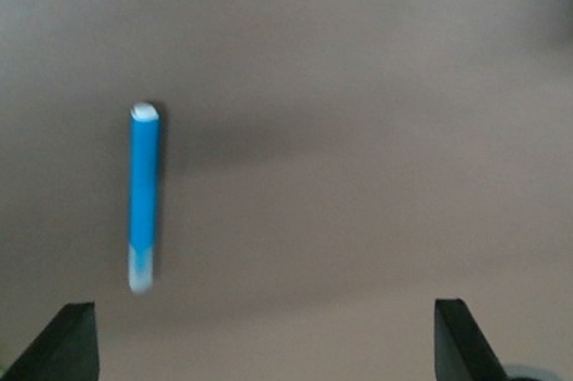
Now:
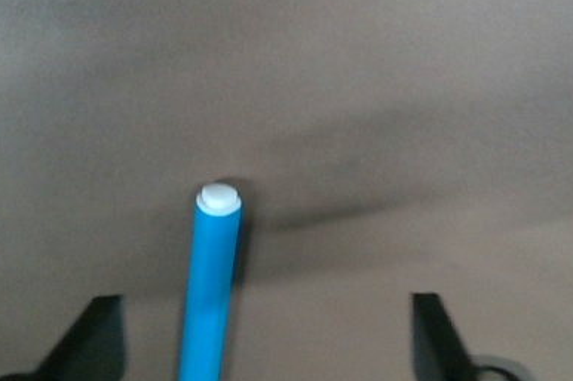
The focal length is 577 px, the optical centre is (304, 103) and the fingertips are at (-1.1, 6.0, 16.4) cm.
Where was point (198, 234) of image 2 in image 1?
[134, 136]
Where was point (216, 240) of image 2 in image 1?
[145, 143]
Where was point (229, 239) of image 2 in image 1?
[151, 143]
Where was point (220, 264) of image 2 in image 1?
[148, 158]
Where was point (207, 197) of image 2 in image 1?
[137, 112]
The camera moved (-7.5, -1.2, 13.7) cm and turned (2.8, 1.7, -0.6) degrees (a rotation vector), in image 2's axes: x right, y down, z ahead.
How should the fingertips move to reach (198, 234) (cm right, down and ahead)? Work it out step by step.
In image 1: (134, 136)
Lens distortion: small
With the camera's turn undone = (134, 136) rotated by (-2.8, -1.7, 0.6) degrees = (114, 163)
Parallax in x = 114 - 198 = -84 px
Pixels from centre = 114 - 304 = -190 px
Depth = (focal length * move right - pixels from centre * move ahead) / parallax = (577 * (-7.5) - (-190) * 13.7) / (-84) = (-4327.5 - (-2603)) / (-84) = -1724.5 / (-84) = 20.5 cm
Right of the camera = (x - centre x) * depth / focal length = (198 - 304) * 20.5 / 577 = -3.8 cm
Down from the camera = (y - centre y) * depth / focal length = (234 - 103) * 20.5 / 577 = 4.7 cm
Offset = (right, down, depth) - fingertips = (-3.8, 4.7, 20.5) - (-1.1, 6.0, 16.4) = (-2.7, -1.3, 4.1) cm
Is that point where the fingertips would close? no
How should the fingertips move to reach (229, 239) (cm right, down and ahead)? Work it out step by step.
In image 1: (151, 143)
Lens distortion: small
With the camera's turn undone = (151, 143) rotated by (-2.8, -1.7, 0.6) degrees = (131, 170)
Parallax in x = 131 - 229 = -98 px
Pixels from centre = 131 - 304 = -173 px
Depth = (focal length * move right - pixels from centre * move ahead) / parallax = (577 * (-7.5) - (-173) * 13.7) / (-98) = (-4327.5 - (-2370.1)) / (-98) = -1957.4 / (-98) = 20.0 cm
Right of the camera = (x - centre x) * depth / focal length = (229 - 304) * 20.0 / 577 = -2.6 cm
Down from the camera = (y - centre y) * depth / focal length = (239 - 103) * 20.0 / 577 = 4.7 cm
Offset = (right, down, depth) - fingertips = (-2.6, 4.7, 20.0) - (-1.1, 6.0, 16.4) = (-1.5, -1.3, 3.6) cm
Is that point where the fingertips would close? no
